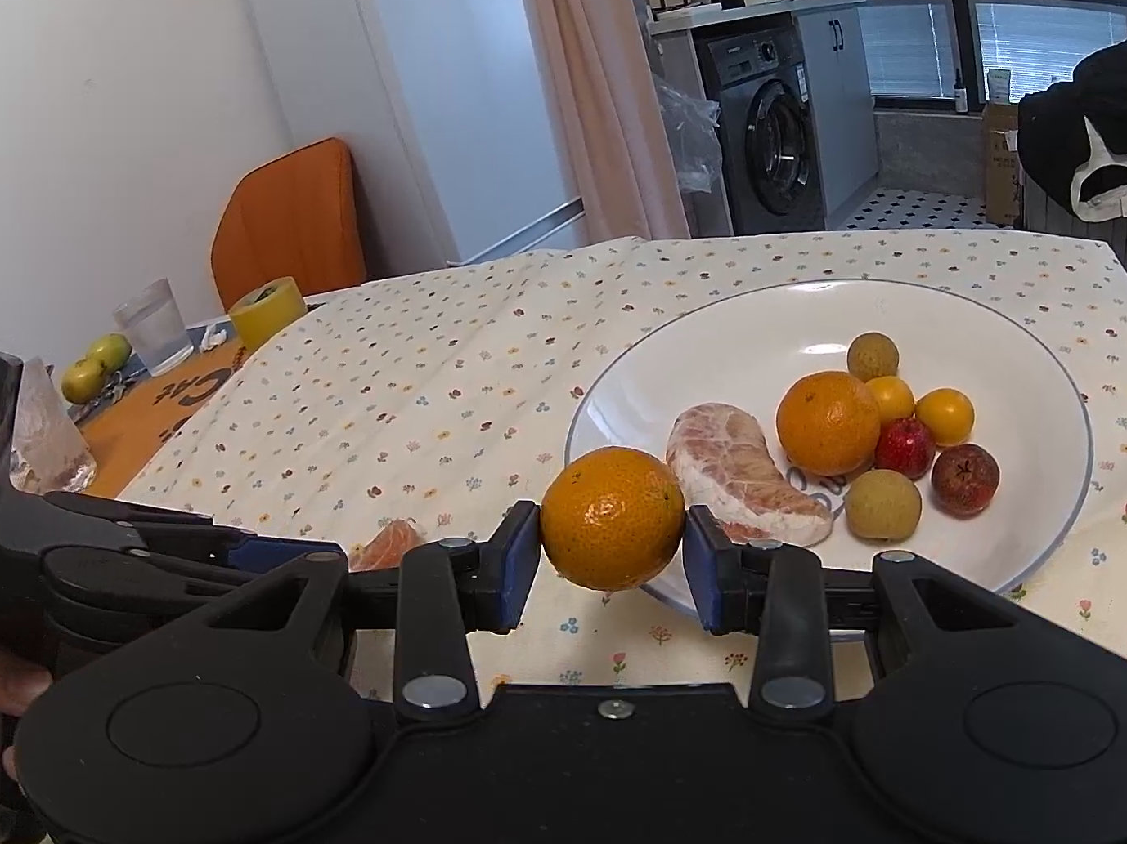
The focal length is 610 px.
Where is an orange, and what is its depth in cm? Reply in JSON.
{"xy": [613, 515], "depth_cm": 12.6}
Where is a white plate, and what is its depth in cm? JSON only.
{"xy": [741, 349], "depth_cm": 29.6}
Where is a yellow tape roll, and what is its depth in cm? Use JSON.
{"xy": [272, 308], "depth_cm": 52.8}
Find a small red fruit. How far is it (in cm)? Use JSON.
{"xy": [963, 478], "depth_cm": 18.9}
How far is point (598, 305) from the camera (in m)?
0.420
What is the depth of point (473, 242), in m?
1.063
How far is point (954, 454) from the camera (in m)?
0.196
